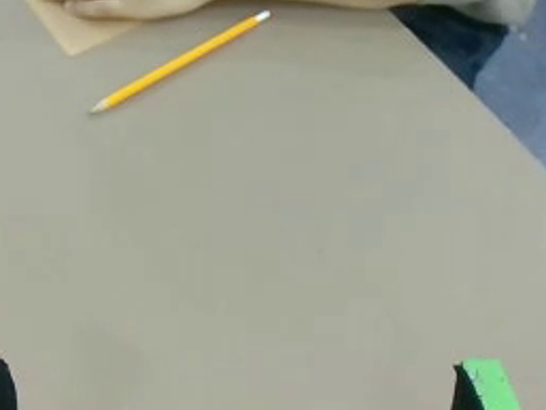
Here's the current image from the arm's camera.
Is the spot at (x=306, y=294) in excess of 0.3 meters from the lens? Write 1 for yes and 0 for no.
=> 1
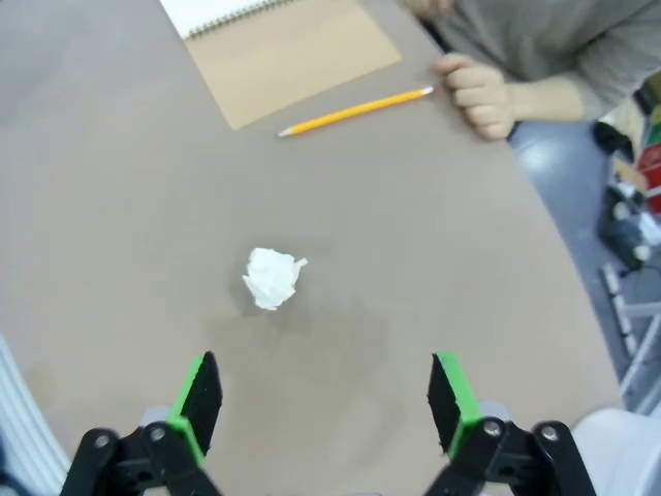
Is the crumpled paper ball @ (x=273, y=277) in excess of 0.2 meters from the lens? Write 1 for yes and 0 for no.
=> 1
